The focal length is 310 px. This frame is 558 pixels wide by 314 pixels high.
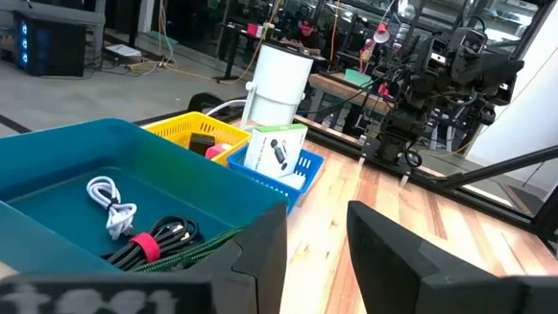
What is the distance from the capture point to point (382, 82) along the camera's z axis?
1.98 metres

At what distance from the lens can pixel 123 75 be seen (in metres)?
3.75

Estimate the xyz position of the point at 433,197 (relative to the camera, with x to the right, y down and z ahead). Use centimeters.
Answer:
(35.5, 9.3, 69.5)

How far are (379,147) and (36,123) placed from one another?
7.939ft

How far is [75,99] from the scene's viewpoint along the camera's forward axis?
2780 mm

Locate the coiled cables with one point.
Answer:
[147, 244]

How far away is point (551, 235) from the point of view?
64.8 centimetres

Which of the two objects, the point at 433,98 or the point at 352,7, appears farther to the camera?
the point at 352,7

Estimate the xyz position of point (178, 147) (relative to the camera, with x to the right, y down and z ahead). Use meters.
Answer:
(-0.123, -0.012, 0.385)

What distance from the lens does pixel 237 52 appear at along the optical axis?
4939mm

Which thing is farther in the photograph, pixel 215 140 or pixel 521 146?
pixel 521 146

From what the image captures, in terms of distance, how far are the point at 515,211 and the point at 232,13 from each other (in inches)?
193.69

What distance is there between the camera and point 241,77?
4880mm

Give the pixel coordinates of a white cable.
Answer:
(111, 201)

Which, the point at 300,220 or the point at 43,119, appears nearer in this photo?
the point at 300,220

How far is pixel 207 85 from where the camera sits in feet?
14.23

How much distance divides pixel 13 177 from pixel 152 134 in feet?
0.45

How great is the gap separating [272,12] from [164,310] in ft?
16.36

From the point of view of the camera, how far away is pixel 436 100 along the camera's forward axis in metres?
0.61
